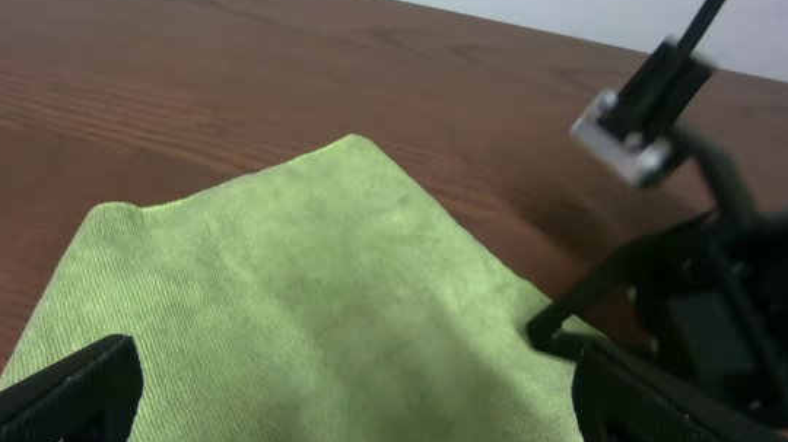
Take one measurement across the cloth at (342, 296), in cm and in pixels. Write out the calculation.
True size ≈ 26.6 cm
Opposite edges: (43, 296), (543, 296)
Size in the image = 543 - 43 = 500 px
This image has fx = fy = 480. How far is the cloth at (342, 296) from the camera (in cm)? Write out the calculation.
Distance from the camera = focal length · true size / size in the image = 480 · 26.6 / 500 = 25.5 cm
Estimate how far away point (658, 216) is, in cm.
35.5
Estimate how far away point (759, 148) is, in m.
0.449
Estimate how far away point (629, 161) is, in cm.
19.0
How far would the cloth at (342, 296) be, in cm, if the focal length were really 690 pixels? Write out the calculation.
Distance from the camera = focal length · true size / size in the image = 690 · 26.6 / 500 = 36.7 cm
